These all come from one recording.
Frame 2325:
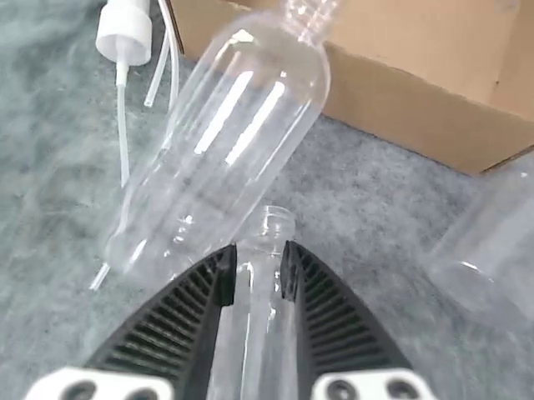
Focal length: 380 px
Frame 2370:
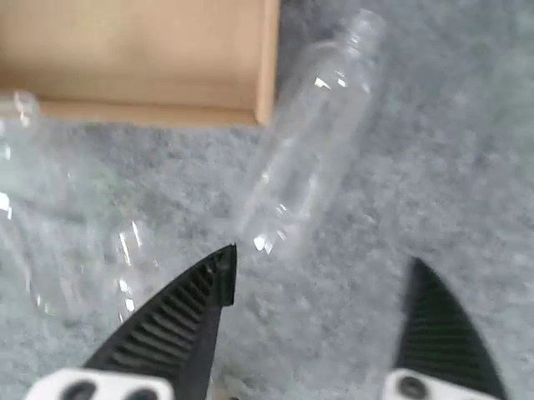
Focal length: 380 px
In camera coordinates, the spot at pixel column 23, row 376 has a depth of 254 millimeters.
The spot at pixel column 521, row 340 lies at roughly 241 millimeters from the camera.
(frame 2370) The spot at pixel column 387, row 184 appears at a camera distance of 207 millimeters.
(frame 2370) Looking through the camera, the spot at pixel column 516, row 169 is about 204 millimeters away.
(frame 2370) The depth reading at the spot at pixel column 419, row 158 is 202 millimeters.
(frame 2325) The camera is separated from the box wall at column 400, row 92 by 145 millimeters.
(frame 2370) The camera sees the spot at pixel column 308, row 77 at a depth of 190 millimeters.
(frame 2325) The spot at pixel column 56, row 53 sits 183 millimeters from the camera.
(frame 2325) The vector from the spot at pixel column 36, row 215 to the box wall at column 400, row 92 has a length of 159 millimeters.
